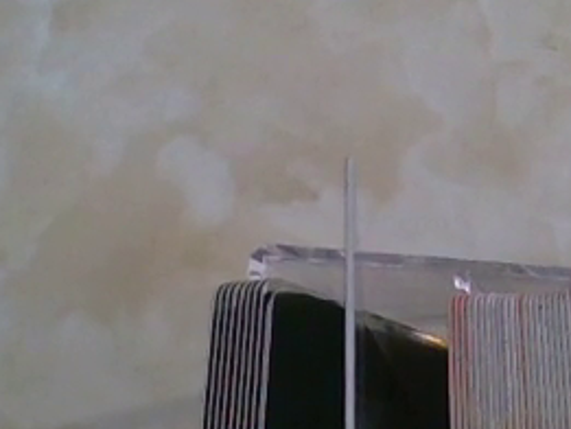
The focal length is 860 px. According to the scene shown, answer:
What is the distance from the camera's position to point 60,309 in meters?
0.205

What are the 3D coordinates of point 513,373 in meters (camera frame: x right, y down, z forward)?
(0.033, 0.023, 0.122)

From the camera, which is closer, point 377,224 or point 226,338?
point 226,338

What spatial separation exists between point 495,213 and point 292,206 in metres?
0.049

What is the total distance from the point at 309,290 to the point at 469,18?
12.7 centimetres

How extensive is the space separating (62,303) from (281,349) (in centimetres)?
10.3

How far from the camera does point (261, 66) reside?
0.746 feet

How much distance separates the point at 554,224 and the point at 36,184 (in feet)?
0.419

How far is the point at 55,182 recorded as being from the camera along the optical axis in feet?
0.718

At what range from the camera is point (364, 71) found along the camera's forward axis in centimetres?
22.4

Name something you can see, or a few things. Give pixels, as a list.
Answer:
- thin card [348,362]

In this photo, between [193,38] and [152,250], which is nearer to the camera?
[152,250]

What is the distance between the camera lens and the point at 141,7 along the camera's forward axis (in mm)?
239

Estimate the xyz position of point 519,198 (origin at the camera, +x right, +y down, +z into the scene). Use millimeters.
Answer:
(57, -4, 205)

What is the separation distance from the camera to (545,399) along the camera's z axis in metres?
0.119

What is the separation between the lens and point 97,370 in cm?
19.8

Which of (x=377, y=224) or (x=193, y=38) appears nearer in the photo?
(x=377, y=224)

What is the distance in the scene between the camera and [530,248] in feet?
0.654
